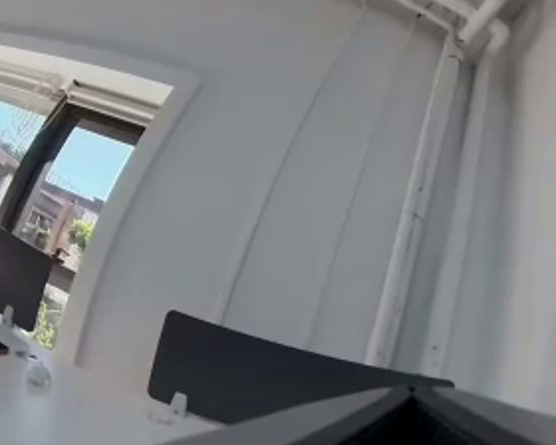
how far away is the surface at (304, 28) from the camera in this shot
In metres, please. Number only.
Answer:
1.435
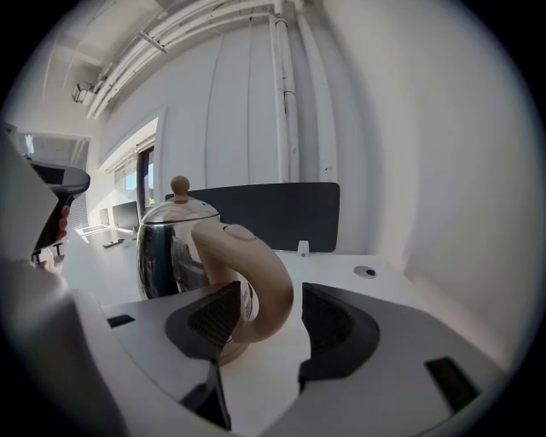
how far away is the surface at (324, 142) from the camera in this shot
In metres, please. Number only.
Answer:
0.542
